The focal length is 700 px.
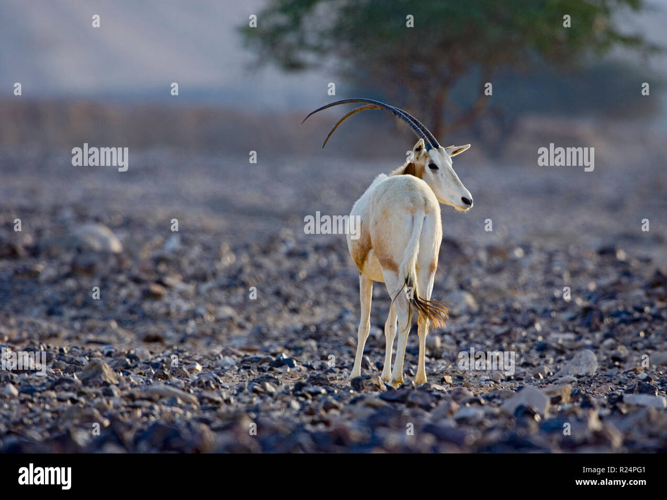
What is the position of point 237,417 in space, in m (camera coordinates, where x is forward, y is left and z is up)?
(4.31, 0.59, -1.03)

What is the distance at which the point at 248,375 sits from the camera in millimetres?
5987

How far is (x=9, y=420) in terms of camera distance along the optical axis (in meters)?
4.52

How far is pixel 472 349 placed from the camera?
7.30 meters

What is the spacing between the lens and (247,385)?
5.41m

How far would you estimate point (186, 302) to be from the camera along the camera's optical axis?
353 inches

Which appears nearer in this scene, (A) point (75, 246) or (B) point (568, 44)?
(A) point (75, 246)

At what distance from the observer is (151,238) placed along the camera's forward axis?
1171cm

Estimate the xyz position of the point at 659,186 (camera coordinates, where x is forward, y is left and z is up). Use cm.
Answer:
(2315, -1083, 211)

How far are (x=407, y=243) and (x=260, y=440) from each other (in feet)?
6.12

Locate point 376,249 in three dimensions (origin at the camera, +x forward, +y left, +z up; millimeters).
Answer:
(5360, -330, 6)

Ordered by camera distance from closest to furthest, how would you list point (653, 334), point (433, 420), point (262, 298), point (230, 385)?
point (433, 420) < point (230, 385) < point (653, 334) < point (262, 298)

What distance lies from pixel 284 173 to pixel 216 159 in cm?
542

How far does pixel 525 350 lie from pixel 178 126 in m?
32.0

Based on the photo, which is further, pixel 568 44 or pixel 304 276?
pixel 568 44

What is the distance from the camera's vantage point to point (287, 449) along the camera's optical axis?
3.93m

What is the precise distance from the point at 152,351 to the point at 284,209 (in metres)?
9.32

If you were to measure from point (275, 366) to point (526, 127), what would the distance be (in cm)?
3547

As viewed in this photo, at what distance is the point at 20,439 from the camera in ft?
13.7

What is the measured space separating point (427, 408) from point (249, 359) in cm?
237

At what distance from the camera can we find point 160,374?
5.77m

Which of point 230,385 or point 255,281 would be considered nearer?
point 230,385

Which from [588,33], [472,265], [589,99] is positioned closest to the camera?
[472,265]
